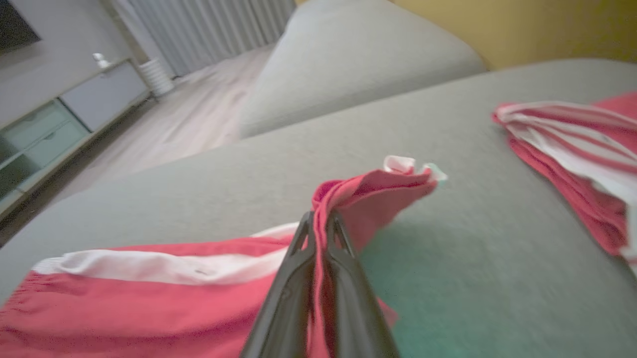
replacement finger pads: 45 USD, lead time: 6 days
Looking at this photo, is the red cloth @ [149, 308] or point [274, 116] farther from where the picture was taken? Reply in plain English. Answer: When the red cloth @ [149, 308] and point [274, 116] are compared by camera distance, the farther is point [274, 116].
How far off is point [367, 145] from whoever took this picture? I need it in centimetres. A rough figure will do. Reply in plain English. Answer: The distance from the camera to point [367, 145] is 26cm.
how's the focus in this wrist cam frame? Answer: It's soft overall, with the background noticeably blurry.
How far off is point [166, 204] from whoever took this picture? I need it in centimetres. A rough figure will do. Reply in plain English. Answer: From the viewpoint of this photo, point [166, 204] is 30cm away.
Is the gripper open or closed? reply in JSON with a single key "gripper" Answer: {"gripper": "closed"}
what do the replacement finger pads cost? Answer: 45 USD
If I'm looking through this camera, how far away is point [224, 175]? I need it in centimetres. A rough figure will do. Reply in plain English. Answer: In this image, the depth of point [224, 175] is roughly 31cm.
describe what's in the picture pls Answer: A gripper is pinching a fold of red and white fabric over a grey-green cushioned surface, with more red and white fabric to the right and a room with a wooden floor and a low cabinet behind.
